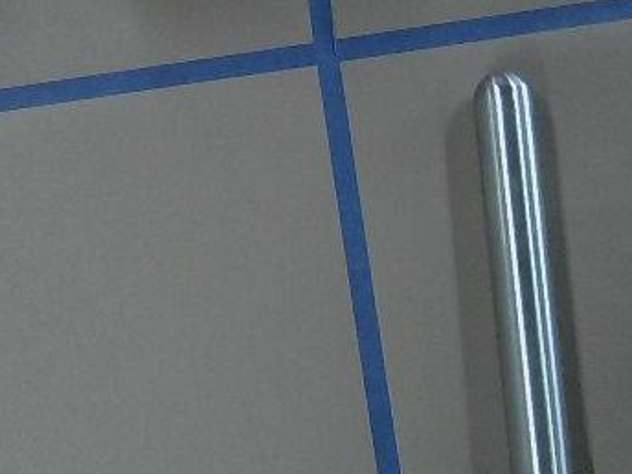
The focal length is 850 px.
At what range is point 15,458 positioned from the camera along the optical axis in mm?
365

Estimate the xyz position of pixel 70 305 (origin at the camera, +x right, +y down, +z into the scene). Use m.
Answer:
(-0.106, 0.030, 0.367)

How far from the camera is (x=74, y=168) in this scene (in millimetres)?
368

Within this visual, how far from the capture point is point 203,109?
37.0 cm

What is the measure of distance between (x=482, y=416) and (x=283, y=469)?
89 mm

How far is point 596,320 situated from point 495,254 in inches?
2.18

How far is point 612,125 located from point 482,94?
0.061 metres

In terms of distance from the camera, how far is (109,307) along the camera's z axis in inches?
14.46

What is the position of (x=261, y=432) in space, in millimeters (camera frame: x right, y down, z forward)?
(-24, 85, 368)

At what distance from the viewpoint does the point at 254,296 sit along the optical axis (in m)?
0.369

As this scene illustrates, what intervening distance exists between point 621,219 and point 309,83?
147 mm

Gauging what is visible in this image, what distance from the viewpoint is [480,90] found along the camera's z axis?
36.2 cm

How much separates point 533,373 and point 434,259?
6.3 centimetres

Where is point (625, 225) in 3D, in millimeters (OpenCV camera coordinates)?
(133, -5, 374)

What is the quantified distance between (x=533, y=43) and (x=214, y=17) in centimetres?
13.8

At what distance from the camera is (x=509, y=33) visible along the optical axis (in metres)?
0.375

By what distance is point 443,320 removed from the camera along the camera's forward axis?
37.1 centimetres

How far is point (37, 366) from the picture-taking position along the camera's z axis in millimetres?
366
